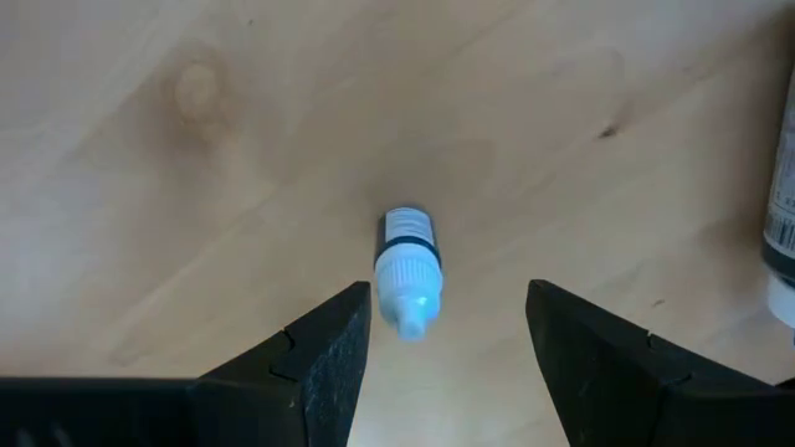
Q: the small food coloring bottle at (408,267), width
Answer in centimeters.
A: about 1.7 cm
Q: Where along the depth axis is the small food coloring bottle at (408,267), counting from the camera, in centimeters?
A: about 9.7 cm
